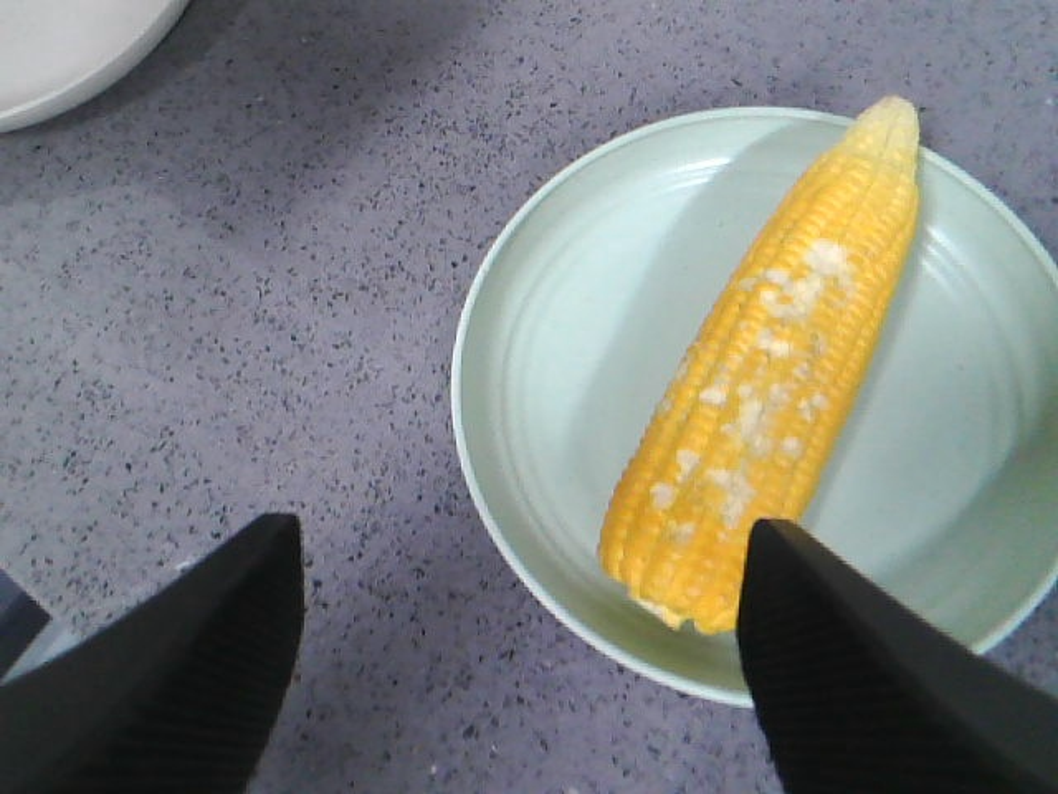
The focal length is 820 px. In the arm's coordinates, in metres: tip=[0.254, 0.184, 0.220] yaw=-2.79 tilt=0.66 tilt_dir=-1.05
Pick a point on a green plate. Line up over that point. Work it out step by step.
Green plate: pixel (529, 330)
Where the gripper would land: (573, 590)
Offset right in the image: about -0.016 m
Offset up in the image: about 0.085 m
Image right, in the arm's axes = (cos(yaw), sin(yaw)) = (cos(-2.79), sin(-2.79)) = (-0.939, -0.344)
Image up, in the arm's axes = (-sin(yaw), cos(yaw)) = (0.344, -0.939)
Move = offset right * image right + offset up * image up = -0.016 * (-0.939, -0.344) + 0.085 * (0.344, -0.939) = (0.044, -0.074) m
New position = tip + move = (0.254, 0.184) + (0.044, -0.074) = (0.298, 0.110) m
Distance to move = sqrt(0.044^2 + (-0.074)^2) = 0.086 m
Lined up before the move (within 0.02 m)? 0.086 >= 0.02, so no
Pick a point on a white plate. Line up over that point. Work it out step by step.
White plate: pixel (66, 50)
Where the gripper would land: (573, 590)
Offset right in the image: about -0.210 m
Offset up in the image: about 0.212 m
Image right, in the arm's axes = (cos(yaw), sin(yaw)) = (cos(-2.79), sin(-2.79)) = (-0.939, -0.344)
Image up, in the arm's axes = (-sin(yaw), cos(yaw)) = (0.344, -0.939)
Move = offset right * image right + offset up * image up = -0.210 * (-0.939, -0.344) + 0.212 * (0.344, -0.939) = (0.270, -0.127) m
New position = tip + move = (0.254, 0.184) + (0.270, -0.127) = (0.524, 0.057) m
Distance to move = sqrt(0.270^2 + (-0.127)^2) = 0.298 m
Lined up before the move (within 0.02 m)? 0.298 >= 0.02, so no
